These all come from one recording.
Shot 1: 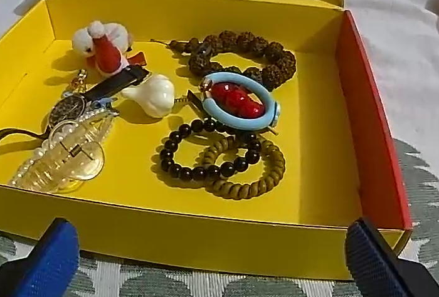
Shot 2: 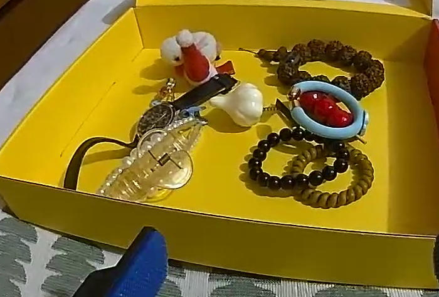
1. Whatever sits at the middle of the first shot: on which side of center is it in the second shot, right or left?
right
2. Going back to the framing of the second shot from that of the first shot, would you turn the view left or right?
left
